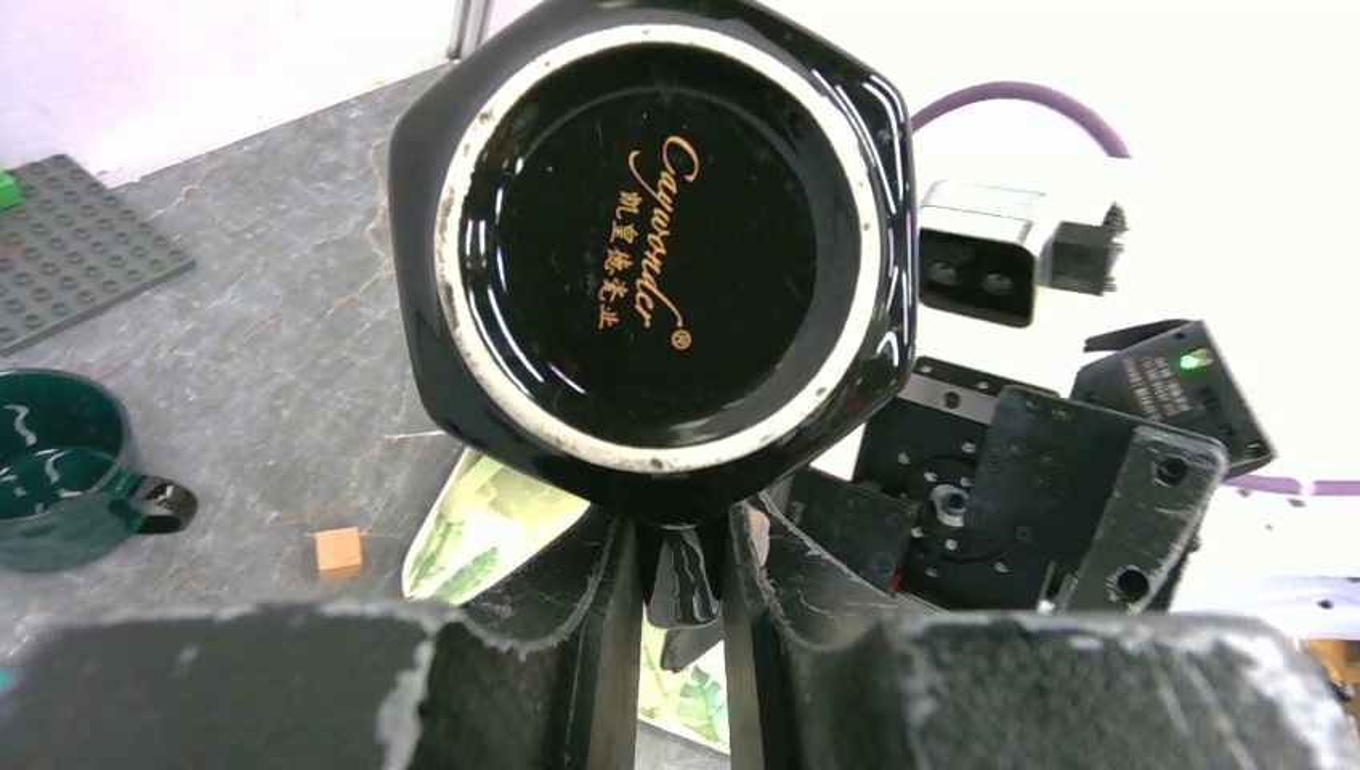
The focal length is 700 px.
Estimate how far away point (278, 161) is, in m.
0.605
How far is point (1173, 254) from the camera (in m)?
0.596
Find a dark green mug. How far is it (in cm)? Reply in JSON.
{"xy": [82, 501], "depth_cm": 34.6}
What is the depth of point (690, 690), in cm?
50.2
